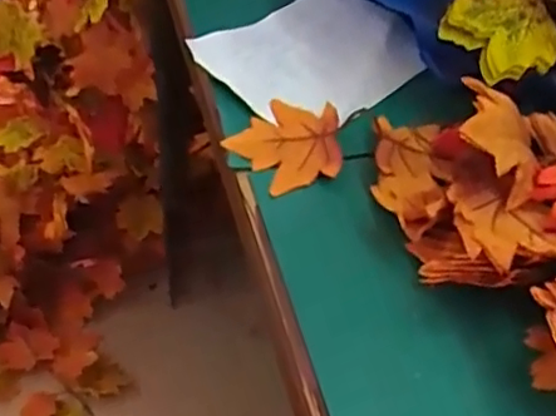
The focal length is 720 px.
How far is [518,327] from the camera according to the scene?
1.390 ft

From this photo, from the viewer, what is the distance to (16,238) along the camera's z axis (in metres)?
1.13

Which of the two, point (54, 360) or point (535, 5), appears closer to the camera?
point (535, 5)

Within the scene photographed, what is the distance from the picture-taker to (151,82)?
0.96 meters

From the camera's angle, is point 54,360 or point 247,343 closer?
point 54,360

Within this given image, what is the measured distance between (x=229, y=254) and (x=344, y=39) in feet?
2.44

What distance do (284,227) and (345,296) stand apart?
6.7 cm

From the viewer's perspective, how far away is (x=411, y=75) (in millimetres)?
597

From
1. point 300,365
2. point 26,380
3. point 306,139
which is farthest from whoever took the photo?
point 26,380

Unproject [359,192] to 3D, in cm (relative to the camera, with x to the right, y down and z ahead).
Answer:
(5.5, -1.1, 48.9)

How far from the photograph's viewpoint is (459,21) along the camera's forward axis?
0.50m

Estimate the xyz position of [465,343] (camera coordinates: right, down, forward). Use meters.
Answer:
(0.108, 0.079, 0.415)

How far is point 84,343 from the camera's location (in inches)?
47.59

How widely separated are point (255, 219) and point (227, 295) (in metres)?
0.87

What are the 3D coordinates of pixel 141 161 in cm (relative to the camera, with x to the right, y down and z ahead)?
(-21.0, -7.2, 110.2)

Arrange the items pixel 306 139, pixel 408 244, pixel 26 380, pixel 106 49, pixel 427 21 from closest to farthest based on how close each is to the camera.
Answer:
1. pixel 408 244
2. pixel 306 139
3. pixel 427 21
4. pixel 106 49
5. pixel 26 380

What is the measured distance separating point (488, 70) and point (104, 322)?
3.289 feet

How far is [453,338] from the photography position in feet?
1.37

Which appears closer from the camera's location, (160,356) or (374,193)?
(374,193)

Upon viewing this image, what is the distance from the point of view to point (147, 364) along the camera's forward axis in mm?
1330

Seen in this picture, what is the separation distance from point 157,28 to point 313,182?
0.50m

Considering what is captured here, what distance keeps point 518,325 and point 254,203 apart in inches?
7.25

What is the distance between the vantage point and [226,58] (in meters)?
0.58
